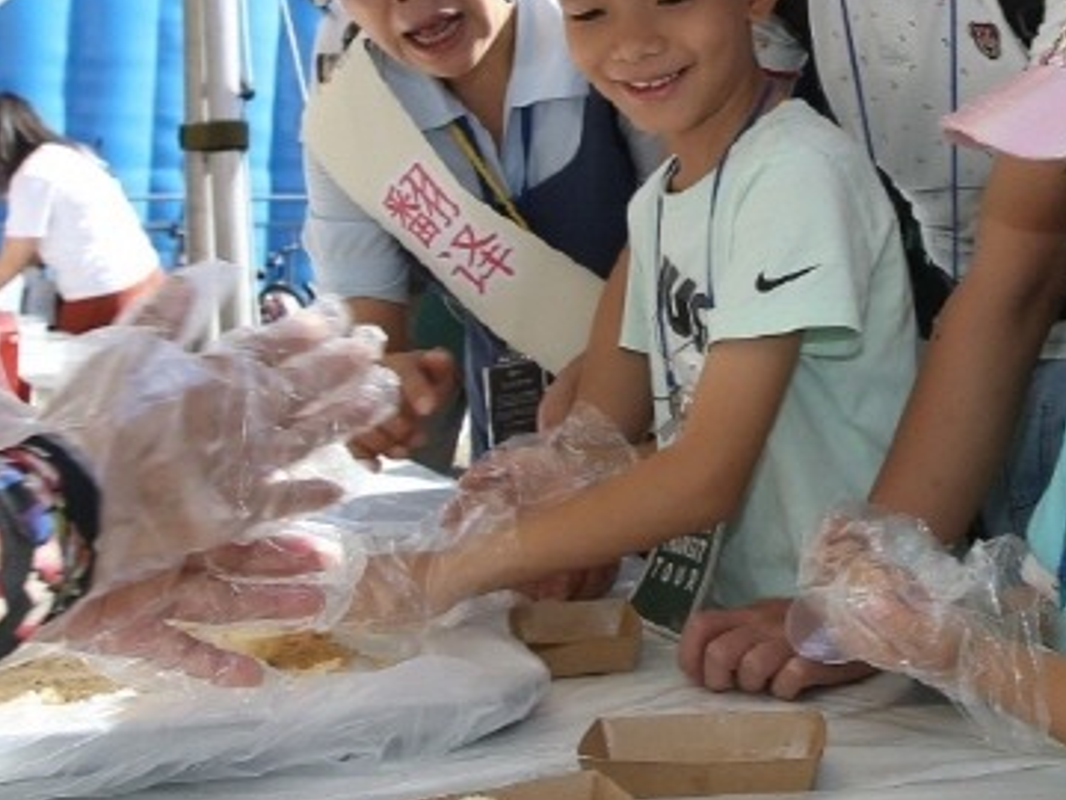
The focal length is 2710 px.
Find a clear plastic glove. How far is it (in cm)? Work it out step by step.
Position in the image: (211, 431)
Edge pixels: (96, 478), (383, 345)
Size in the image = sqrt((383 - 96)**2 + (478 - 345)**2) = 316 px
Real size ~ 15.2 cm
Distance from the camera = focal length * real size / size in the image = 2710 * 15.2 / 316 = 130.4 cm
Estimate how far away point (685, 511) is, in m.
1.668
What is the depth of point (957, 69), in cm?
181.4
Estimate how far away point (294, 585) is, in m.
1.462
